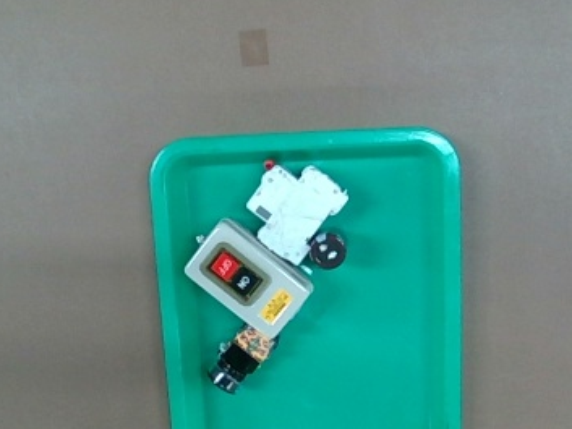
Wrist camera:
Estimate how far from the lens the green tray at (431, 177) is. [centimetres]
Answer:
Somewhere near 54.2 centimetres.
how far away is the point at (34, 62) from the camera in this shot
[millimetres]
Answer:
About 576 millimetres from the camera.
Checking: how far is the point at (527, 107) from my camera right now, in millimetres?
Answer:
Roughly 543 millimetres.
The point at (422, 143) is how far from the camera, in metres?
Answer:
Roughly 0.526 metres from the viewpoint.
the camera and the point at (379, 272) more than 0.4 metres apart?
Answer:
yes
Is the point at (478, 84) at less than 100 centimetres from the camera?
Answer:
yes
